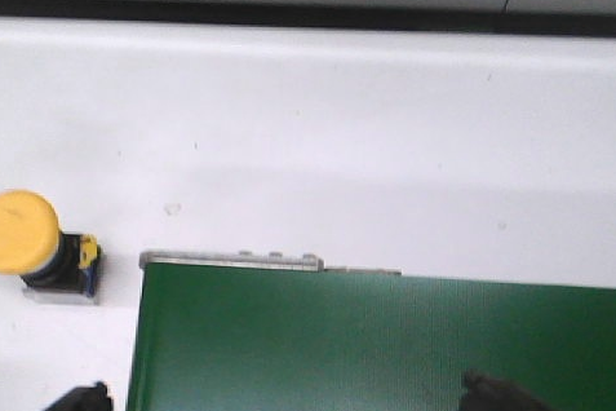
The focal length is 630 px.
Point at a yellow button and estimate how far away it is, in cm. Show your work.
Pixel: (14, 235)
Endpoints: (8, 191), (22, 274)
Apparent span = √((22 − 8)² + (274 − 191)²) = 84 px
Real span ≈ 3.8 cm
Depth = focal length × real span / apparent span = 630 × 3.8 / 84 = 28.5 cm
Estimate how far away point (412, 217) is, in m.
0.347
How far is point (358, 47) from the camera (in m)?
0.378
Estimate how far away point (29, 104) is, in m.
0.378
